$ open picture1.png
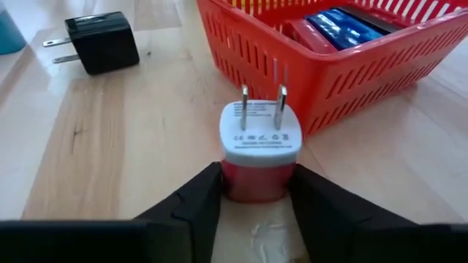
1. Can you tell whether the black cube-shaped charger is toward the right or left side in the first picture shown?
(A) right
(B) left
(B) left
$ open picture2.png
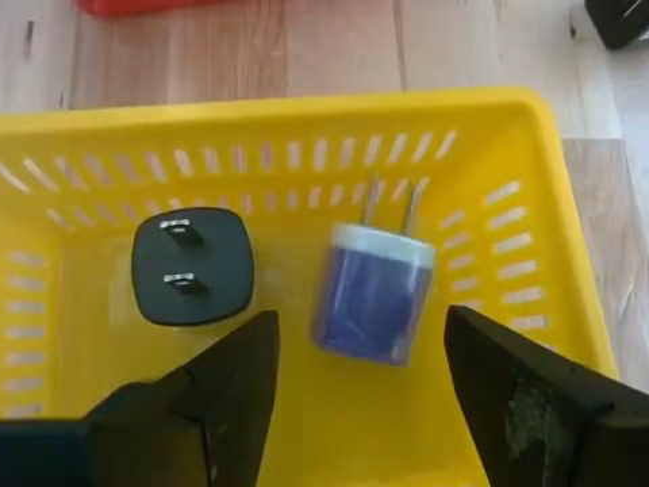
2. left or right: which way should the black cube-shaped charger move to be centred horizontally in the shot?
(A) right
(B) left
(A) right
